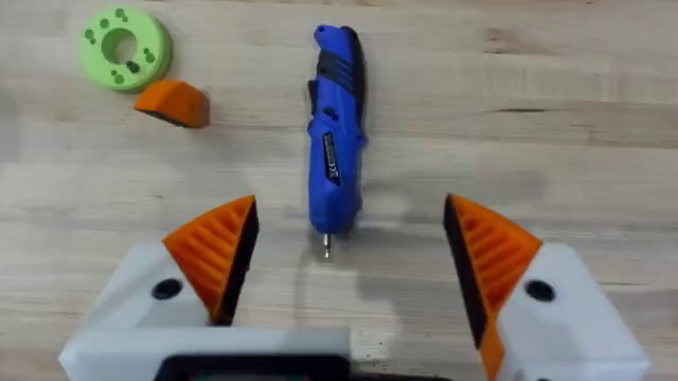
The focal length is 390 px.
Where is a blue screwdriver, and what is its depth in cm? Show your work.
Location: (337, 85)
Opposite edges: (336, 28), (336, 233)
Apparent size = 233 − 28 = 205 px
Real size ≈ 19.7 cm
Depth = focal length × real size / apparent size = 390 × 19.7 / 205 = 37.5 cm
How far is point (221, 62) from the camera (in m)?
0.412
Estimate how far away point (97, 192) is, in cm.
41.4
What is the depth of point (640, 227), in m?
0.388
